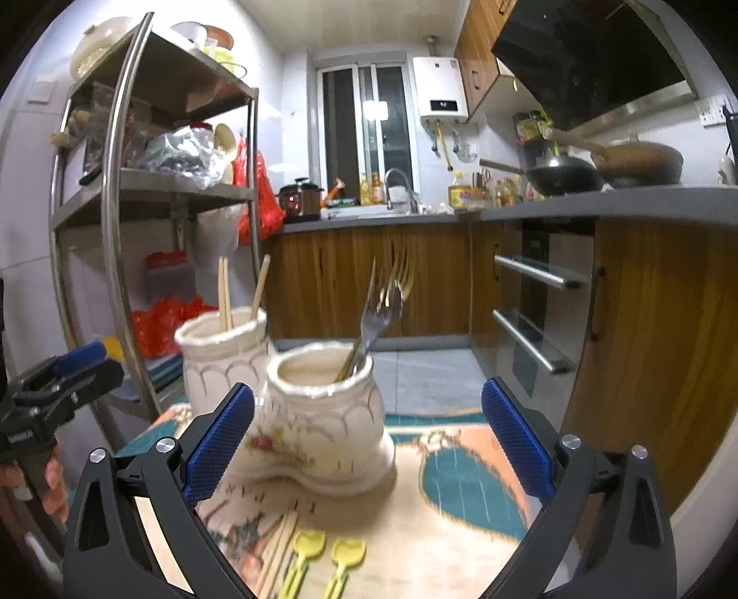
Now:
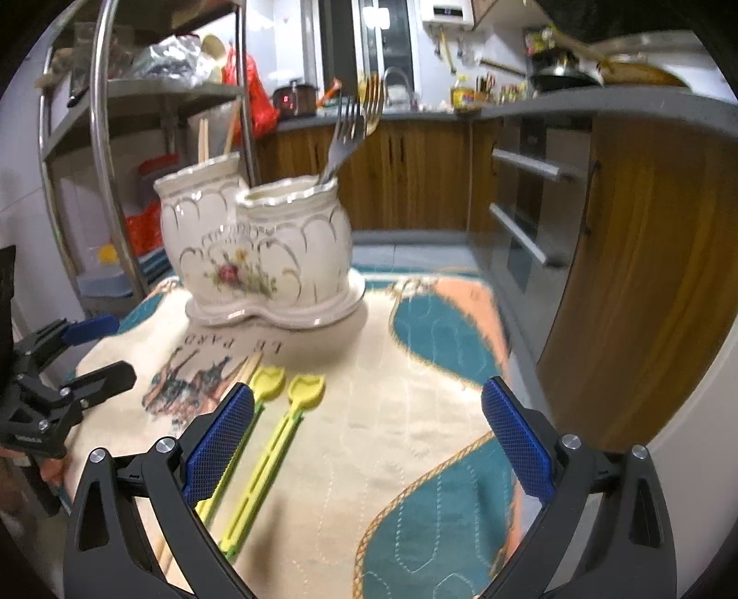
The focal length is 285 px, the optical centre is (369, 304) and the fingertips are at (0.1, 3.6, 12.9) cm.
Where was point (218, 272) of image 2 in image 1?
[251, 440]
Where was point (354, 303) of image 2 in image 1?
[386, 470]
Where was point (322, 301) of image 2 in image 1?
[357, 473]
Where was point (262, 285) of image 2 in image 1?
[298, 459]
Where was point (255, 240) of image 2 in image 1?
[293, 423]
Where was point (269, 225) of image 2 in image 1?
[308, 412]
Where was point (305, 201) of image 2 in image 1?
[346, 392]
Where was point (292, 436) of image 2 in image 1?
[341, 593]
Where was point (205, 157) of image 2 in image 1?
[226, 304]
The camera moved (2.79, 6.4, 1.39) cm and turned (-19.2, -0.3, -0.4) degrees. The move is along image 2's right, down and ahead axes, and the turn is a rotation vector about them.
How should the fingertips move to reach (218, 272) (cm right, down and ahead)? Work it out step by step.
In image 1: (251, 440)
Lens distortion: too large to triangulate
Depth by eye ≈ 20.7 cm
Right of the camera ≈ -12.2 cm
Down from the camera ≈ -2.6 cm
From the fingertips = (right, down, depth) - fingertips = (-12.2, -2.6, 20.7) - (0.1, 3.6, 12.9) = (-12.3, -6.2, 7.8) cm
Would the fingertips close on that exact spot? no
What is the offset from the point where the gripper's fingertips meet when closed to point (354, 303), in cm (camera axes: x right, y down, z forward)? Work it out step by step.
In image 1: (386, 470)
Lens distortion: too large to triangulate
Depth by eye ≈ 23.4 cm
Right of the camera = (x - centre x) · depth / focal length = (354 - 369) · 23.4 / 285 = -1.2 cm
Down from the camera = (y - centre y) · depth / focal length = (303 - 304) · 23.4 / 285 = -0.1 cm
From the fingertips = (right, down, depth) - fingertips = (-1.2, -0.1, 23.4) - (0.1, 3.6, 12.9) = (-1.3, -3.7, 10.5) cm
Would the fingertips close on that exact spot? no
